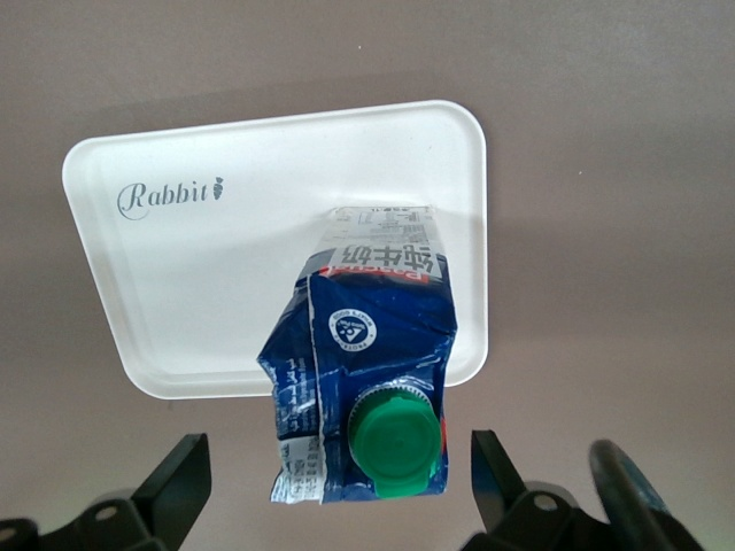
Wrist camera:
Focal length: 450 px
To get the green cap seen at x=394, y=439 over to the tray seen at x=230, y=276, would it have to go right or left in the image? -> Left.
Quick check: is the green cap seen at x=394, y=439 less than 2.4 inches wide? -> Yes.
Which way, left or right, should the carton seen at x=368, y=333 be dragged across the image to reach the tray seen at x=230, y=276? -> Left.
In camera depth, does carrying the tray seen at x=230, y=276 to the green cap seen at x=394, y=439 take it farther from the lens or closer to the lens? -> Closer.
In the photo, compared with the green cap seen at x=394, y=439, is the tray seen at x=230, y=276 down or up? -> Up.
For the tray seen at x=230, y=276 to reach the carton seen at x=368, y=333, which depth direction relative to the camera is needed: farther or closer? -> Closer.
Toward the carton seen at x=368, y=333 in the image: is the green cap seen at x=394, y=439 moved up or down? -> Up.
